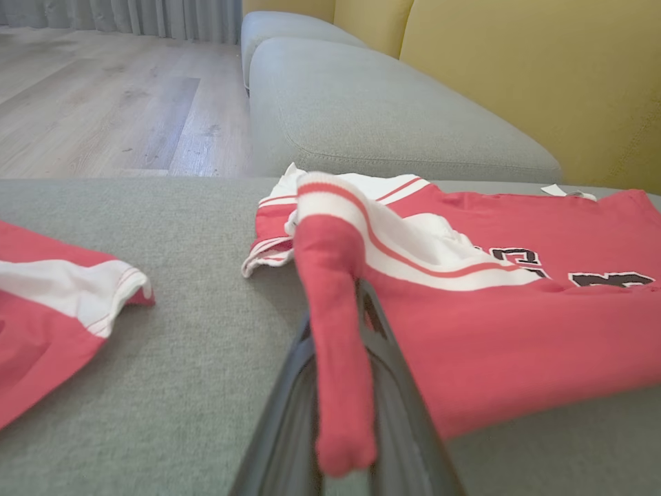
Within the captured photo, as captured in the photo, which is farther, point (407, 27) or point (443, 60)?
point (407, 27)

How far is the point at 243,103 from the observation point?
5.629ft

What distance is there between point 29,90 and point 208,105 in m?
0.76

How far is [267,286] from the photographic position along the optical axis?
0.20 meters

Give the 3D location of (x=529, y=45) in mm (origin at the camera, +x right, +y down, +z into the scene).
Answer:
(462, -472, 771)

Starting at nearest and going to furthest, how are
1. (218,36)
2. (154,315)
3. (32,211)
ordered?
(154,315), (32,211), (218,36)

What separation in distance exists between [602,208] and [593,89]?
43.0 centimetres

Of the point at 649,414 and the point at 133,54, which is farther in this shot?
the point at 133,54

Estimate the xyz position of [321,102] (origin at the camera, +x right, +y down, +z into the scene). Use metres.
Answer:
(-0.016, -0.263, 0.624)

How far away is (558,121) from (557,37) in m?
0.18

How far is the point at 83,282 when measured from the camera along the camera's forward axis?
168mm

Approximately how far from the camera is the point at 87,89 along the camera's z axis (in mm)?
1589

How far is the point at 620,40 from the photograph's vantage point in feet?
1.89

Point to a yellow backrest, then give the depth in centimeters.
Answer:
[555, 83], 70.2 centimeters

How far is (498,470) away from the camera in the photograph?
12.9 centimetres

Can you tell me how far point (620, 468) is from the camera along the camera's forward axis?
0.439ft

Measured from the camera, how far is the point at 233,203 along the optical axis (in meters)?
0.28

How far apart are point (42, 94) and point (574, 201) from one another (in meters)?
1.98
